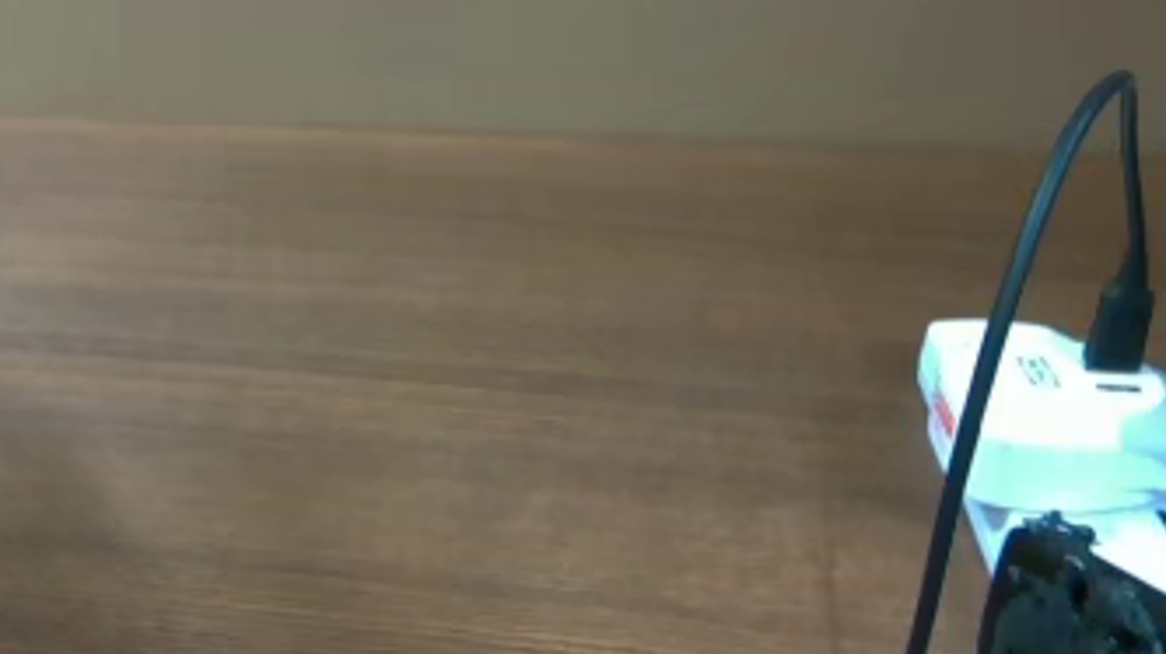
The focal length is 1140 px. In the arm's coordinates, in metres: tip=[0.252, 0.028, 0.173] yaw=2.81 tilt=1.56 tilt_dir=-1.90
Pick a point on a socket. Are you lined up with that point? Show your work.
Socket: pixel (1069, 424)
Going straight down, the gripper lands: below the picture
Gap right in the picture ≈ 0.176 m
Gap up in the picture ≈ 0.189 m
Picture right, in the arm's axes = (cos(yaw), sin(yaw)) = (cos(2.81), sin(2.81)) = (-0.946, 0.326)
Picture up, in the arm's axes = (-sin(yaw), cos(yaw)) = (-0.326, -0.946)
Move = gap right × picture right + gap up × picture up = 0.176 × (-0.946, 0.326) + 0.189 × (-0.326, -0.946) = (-0.228, -0.121) m
Target = tip + move = (0.252, 0.028) + (-0.228, -0.121) = (0.024, -0.093) m
Distance to move = √((-0.228)² + (-0.121)²) = 0.258 m
Lined up (within 0.02 m)? 0.258 ≥ 0.02, so no
